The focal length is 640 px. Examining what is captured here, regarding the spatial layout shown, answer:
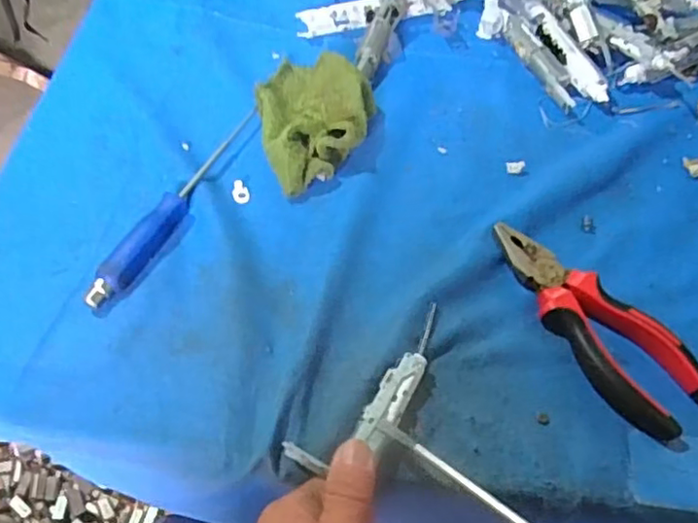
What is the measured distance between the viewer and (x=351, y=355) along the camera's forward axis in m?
0.374

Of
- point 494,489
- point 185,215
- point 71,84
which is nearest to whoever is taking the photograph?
point 494,489

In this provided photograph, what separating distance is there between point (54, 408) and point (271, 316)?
0.133 metres

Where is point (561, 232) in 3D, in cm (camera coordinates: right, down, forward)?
(14.4, -1.9, 43.0)

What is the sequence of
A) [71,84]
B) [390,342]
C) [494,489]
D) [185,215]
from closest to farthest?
[494,489] < [390,342] < [185,215] < [71,84]

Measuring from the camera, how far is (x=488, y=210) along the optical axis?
17.19 inches

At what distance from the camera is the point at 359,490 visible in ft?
1.017

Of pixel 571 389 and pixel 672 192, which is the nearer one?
pixel 571 389

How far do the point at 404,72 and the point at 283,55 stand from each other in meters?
0.102

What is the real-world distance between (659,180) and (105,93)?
1.396ft

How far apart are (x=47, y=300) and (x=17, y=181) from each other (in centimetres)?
10.7

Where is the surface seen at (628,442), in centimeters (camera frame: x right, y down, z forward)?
(15.7, 10.2, 35.6)

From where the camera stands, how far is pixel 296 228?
1.432 feet

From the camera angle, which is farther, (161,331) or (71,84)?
(71,84)

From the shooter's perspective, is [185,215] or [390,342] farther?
[185,215]

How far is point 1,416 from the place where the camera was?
1.166ft

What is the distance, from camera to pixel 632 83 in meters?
0.510

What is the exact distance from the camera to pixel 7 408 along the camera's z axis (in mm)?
356

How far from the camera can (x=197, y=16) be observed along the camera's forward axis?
0.544 metres

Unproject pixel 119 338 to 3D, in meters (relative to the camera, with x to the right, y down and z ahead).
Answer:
(-0.139, 0.047, 0.385)

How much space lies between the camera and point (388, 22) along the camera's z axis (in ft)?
1.705

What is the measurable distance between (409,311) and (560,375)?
96 mm

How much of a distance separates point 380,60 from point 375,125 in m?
0.073
